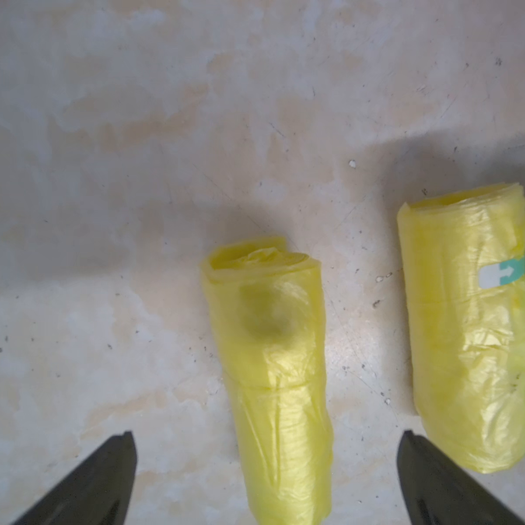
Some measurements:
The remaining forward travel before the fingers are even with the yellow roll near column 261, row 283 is 4.5cm.
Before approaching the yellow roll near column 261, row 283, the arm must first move 0.1cm right and 3.1cm up.
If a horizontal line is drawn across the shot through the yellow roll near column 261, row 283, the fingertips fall below it.
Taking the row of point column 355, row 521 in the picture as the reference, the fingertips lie above it.
